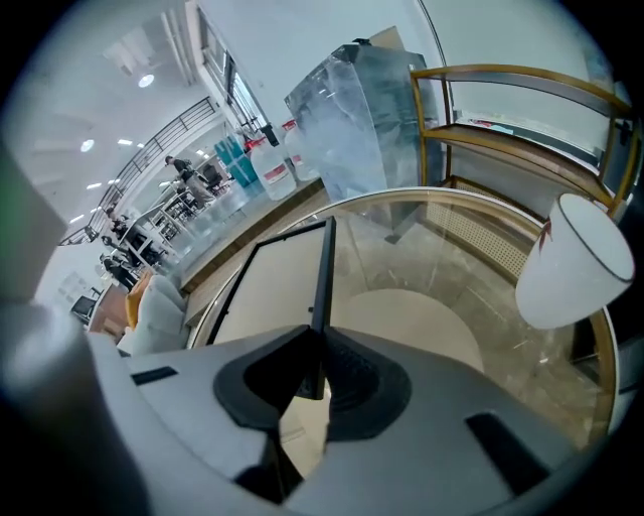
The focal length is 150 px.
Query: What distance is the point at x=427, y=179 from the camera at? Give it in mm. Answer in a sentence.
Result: The depth of the point at x=427, y=179 is 578 mm.
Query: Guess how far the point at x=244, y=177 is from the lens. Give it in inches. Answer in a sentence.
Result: Measured from the camera, the point at x=244, y=177 is 91.1 in away.
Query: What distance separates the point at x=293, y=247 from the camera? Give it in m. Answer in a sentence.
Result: The distance from the camera to the point at x=293, y=247 is 0.181 m.
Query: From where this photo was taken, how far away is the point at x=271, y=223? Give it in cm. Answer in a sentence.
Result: From where the picture was taken, the point at x=271, y=223 is about 122.1 cm away.
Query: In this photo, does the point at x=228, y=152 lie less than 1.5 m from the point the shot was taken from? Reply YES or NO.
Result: NO
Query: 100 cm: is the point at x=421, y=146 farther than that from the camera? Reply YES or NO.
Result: NO
